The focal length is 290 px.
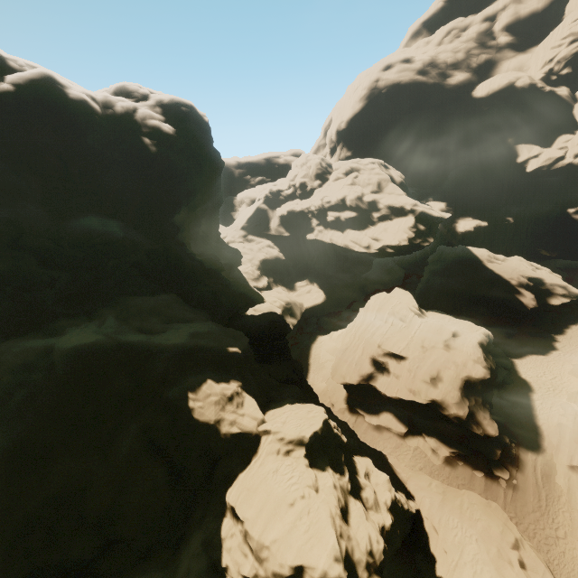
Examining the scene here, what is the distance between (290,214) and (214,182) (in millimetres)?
25358

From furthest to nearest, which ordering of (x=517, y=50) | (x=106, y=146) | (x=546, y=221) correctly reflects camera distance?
(x=517, y=50), (x=546, y=221), (x=106, y=146)

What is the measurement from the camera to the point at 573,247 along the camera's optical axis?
57.8 metres

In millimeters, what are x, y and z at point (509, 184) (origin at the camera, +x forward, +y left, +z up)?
(68125, -52052, 24589)

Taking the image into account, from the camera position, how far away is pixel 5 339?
18.2m

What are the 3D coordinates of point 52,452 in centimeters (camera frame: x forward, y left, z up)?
(1434, 1172, -809)

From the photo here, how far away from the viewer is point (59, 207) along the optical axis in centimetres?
2317

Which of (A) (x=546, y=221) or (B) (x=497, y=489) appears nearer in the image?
(B) (x=497, y=489)

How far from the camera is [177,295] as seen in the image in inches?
1097

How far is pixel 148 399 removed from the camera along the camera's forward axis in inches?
686

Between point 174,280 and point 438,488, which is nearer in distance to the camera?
point 438,488

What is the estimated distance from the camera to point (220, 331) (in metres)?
21.1

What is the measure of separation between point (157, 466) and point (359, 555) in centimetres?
1081

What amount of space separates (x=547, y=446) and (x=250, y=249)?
46015 mm

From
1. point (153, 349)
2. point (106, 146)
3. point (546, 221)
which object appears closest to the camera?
point (153, 349)

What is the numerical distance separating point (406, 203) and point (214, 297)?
33781mm

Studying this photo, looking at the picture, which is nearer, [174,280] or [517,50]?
[174,280]

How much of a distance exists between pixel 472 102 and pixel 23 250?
318 ft

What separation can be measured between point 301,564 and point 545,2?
390 feet

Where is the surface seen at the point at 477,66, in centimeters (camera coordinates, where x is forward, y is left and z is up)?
(7781, -5070, 5994)

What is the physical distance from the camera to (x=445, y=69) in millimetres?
79875

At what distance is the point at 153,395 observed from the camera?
17.5m

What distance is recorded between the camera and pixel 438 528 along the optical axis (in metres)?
16.8
